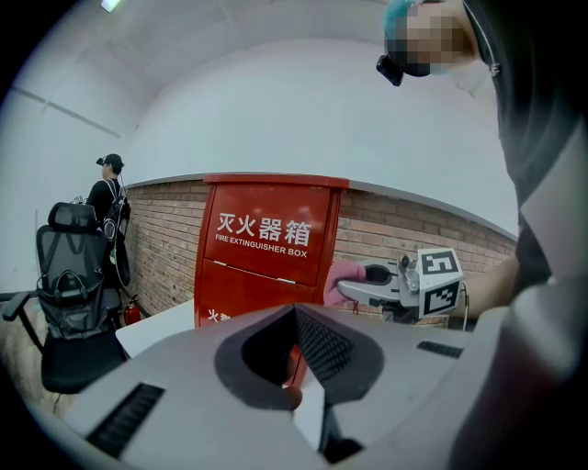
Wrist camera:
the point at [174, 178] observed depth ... 773 millimetres
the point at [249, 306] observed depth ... 286 millimetres
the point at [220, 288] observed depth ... 304 millimetres
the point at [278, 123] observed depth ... 618 millimetres
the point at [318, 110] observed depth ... 582 millimetres
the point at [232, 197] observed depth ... 308 millimetres
